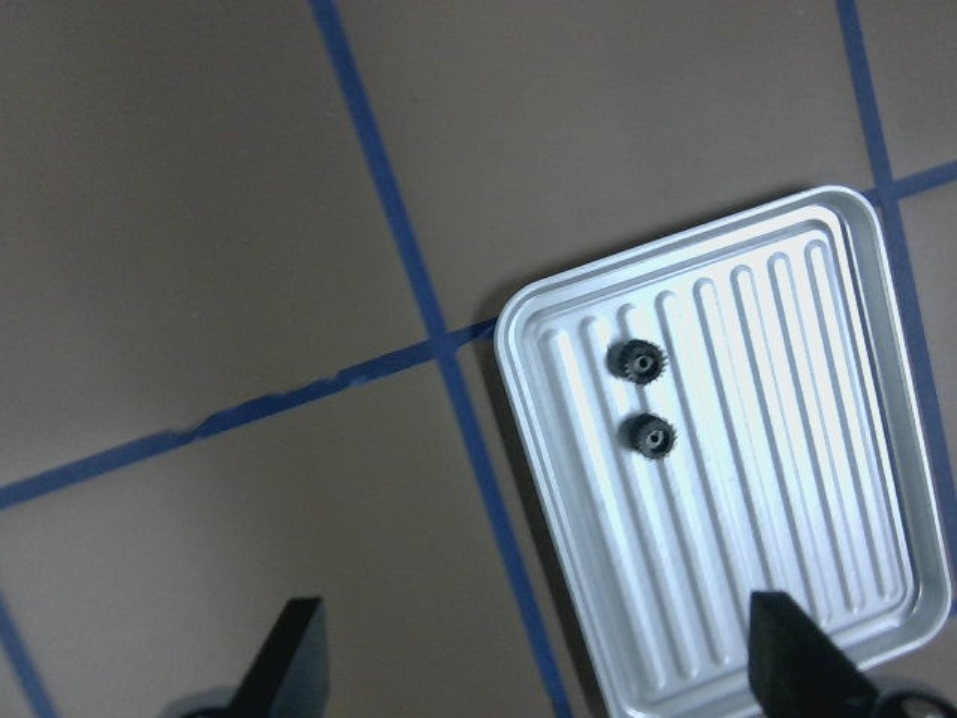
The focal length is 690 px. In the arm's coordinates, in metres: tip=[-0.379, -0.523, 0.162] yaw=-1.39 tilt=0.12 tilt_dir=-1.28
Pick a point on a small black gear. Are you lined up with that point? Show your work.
Small black gear: at (636, 359)
Where the gripper would land: (467, 448)
Offset right in the image ≈ 0.081 m
Offset up in the image ≈ 0.041 m
Image right, in the arm's axes = (cos(yaw), sin(yaw)) = (cos(-1.39), sin(-1.39)) = (0.180, -0.984)
Image up, in the arm's axes = (-sin(yaw), cos(yaw)) = (0.984, 0.180)
Move = offset right × image right + offset up × image up = 0.081 × (0.180, -0.984) + 0.041 × (0.984, 0.180) = (0.055, -0.072) m
Target = tip + move = (-0.379, -0.523) + (0.055, -0.072) = (-0.324, -0.595) m
Length of the move = √(0.055² + (-0.072)²) = 0.091 m
Lined up (within 0.02 m)? 0.091 ≥ 0.02, so no
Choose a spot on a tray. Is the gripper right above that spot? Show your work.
Tray: at (793, 486)
Where the gripper would land: (467, 448)
Offset right in the image ≈ 0.168 m
Offset up in the image ≈ -0.029 m
Image right, in the arm's axes = (cos(yaw), sin(yaw)) = (cos(-1.39), sin(-1.39)) = (0.180, -0.984)
Image up, in the arm's axes = (-sin(yaw), cos(yaw)) = (0.984, 0.180)
Move = offset right × image right + offset up × image up = 0.168 × (0.180, -0.984) + (-0.029) × (0.984, 0.180) = (0.002, -0.171) m
Target = tip + move = (-0.379, -0.523) + (0.002, -0.171) = (-0.377, -0.694) m
Length of the move = √(0.002² + (-0.171)²) = 0.171 m
Lined up (within 0.02 m)? 0.171 ≥ 0.02, so no
